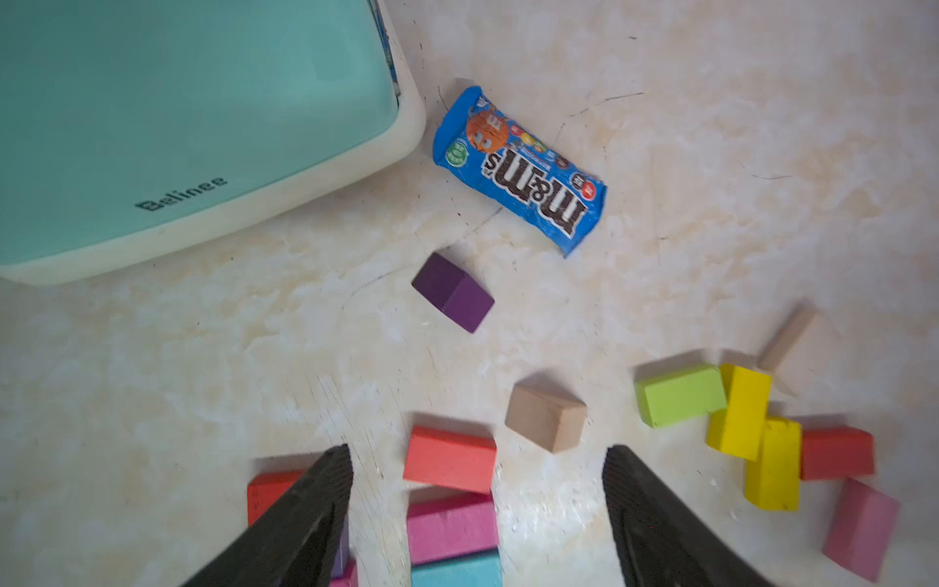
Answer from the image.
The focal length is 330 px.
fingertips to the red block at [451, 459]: 144 millimetres
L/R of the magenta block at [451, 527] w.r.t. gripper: left
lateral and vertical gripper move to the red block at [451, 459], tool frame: left by 15 millimetres; down by 114 millimetres
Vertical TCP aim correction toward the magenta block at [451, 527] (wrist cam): down
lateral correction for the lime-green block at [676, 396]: right
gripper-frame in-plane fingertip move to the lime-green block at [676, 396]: right by 149 millimetres; down by 91 millimetres
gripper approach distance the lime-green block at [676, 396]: 117 millimetres
